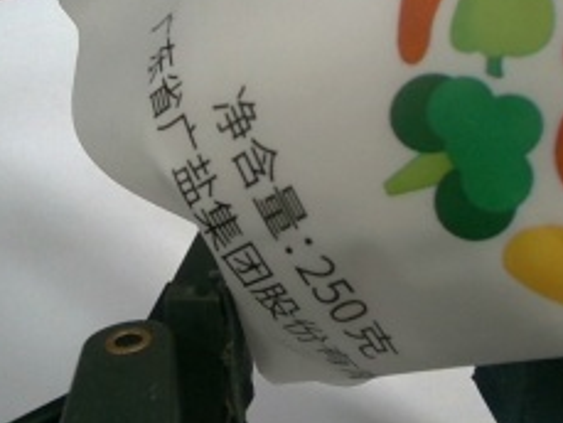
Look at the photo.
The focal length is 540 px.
depth reading for the surface at (38, 220) = 8 inches.
the surface at (60, 195) camera depth = 8 inches.
camera depth of the surface at (15, 318) = 7 inches.
the surface at (15, 318) ↔ the surface at (38, 220) distance = 2 inches.
the surface at (438, 384) → the surface at (60, 195) length = 6 inches.
the surface at (84, 234) distance from lens = 8 inches.
camera-to-surface at (438, 384) distance = 6 inches.
sensor-to-surface at (11, 197) distance = 8 inches.
